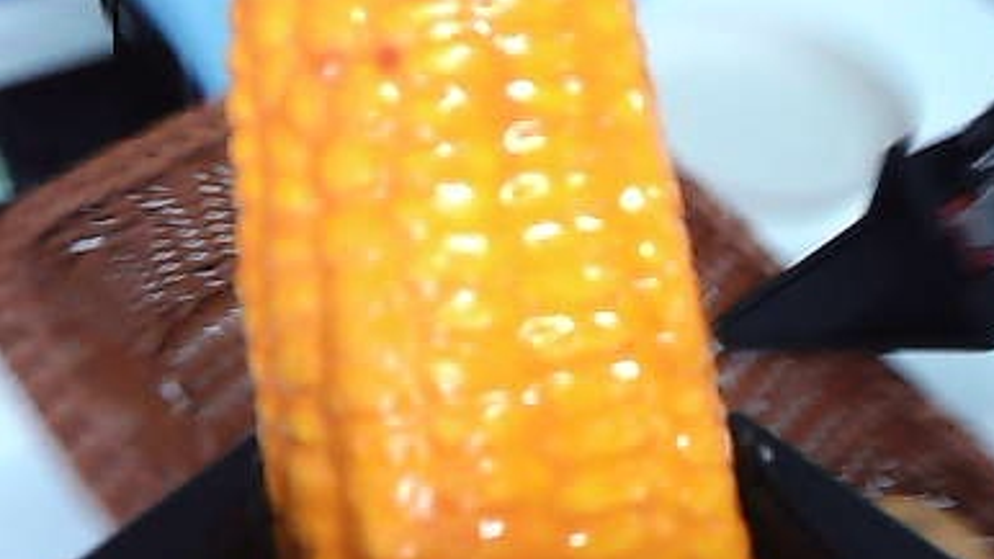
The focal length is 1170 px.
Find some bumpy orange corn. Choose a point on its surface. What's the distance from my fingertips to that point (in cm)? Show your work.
Where the fingertips would meet: pixel (510, 457), depth ~ 13.3 cm
Bumpy orange corn: pixel (480, 271), depth ~ 9.7 cm
Ahead = object depth - fingertip depth = 9.7 - 13.3 = -3.6 cm
Right of the fingertips ~ -0.2 cm
Down from the fingertips ~ -2.3 cm
Total distance = sqrt(ahead**2 + right**2 + down**2) = sqrt((-3.6)**2 + (-0.2)**2 + (-2.3)**2) = 4.3 cm
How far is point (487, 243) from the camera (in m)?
0.097
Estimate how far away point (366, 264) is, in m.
0.098
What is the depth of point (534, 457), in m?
0.095
